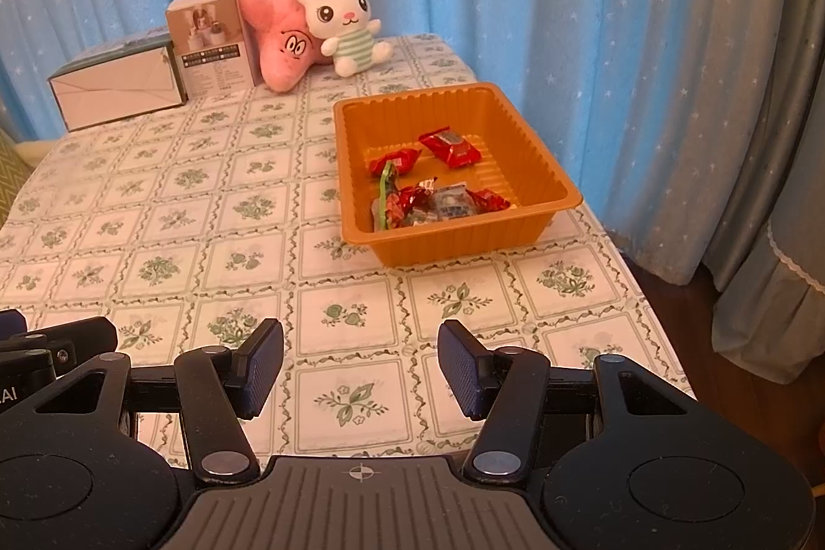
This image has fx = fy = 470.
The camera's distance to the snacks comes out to 49.1 cm.
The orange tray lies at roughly 45.8 cm from the camera.
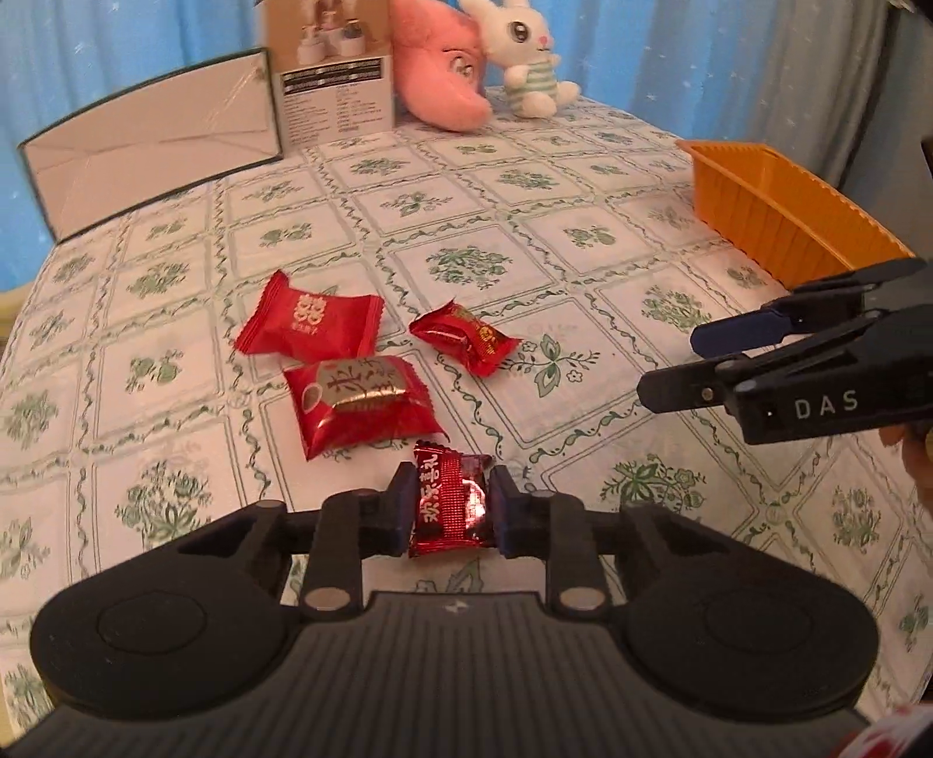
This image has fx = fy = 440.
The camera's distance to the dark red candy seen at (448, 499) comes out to 14.0 cm.
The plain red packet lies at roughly 20.1 cm from the camera.
